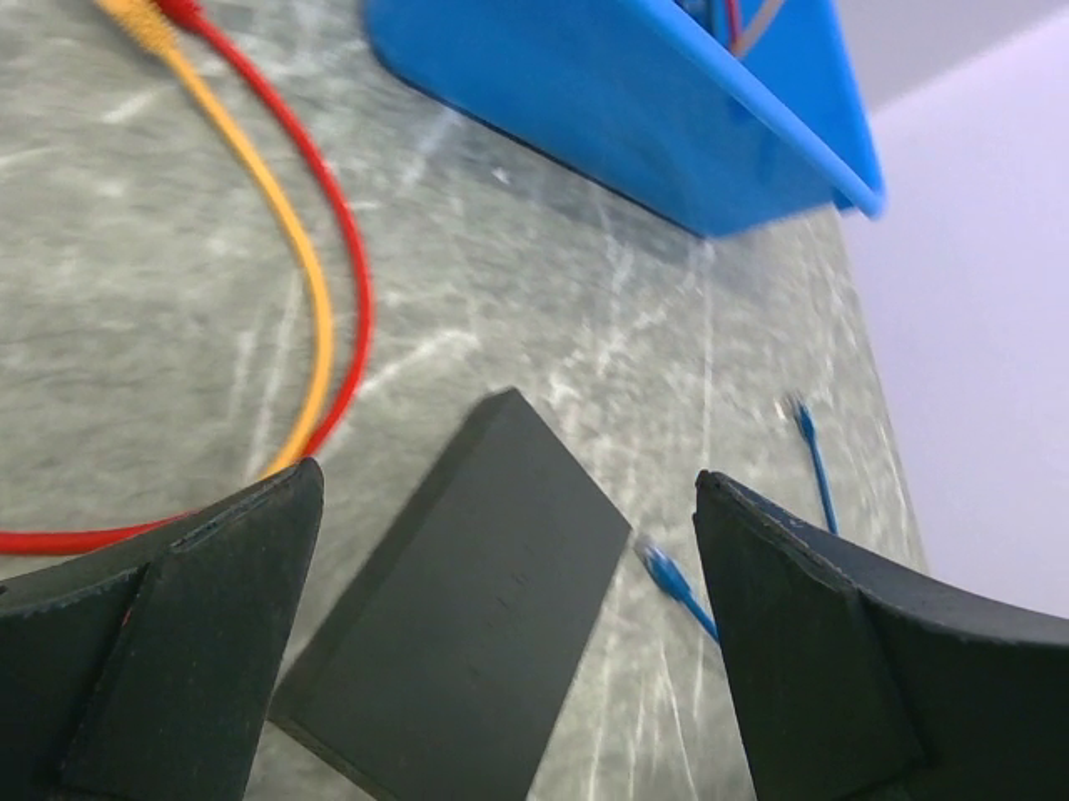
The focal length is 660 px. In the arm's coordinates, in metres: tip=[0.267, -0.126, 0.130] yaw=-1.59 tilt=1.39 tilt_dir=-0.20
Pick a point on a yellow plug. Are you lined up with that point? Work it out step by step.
Yellow plug: pixel (142, 24)
Going straight down, the gripper lands at: (278, 555)
Error right in the image ≈ -0.091 m
Error up in the image ≈ 0.168 m
Image right, in the arm's axes = (cos(yaw), sin(yaw)) = (cos(-1.59), sin(-1.59)) = (-0.019, -1.000)
Image up, in the arm's axes = (-sin(yaw), cos(yaw)) = (1.000, -0.019)
Move = error right × image right + error up × image up = -0.091 × (-0.019, -1.000) + 0.168 × (1.000, -0.019) = (0.170, 0.088) m
New position = tip + move = (0.267, -0.126) + (0.170, 0.088) = (0.437, -0.038) m
Length of the move = √(0.170² + 0.088²) = 0.191 m
Lined up (within 0.02 m)? 0.191 ≥ 0.02, so no
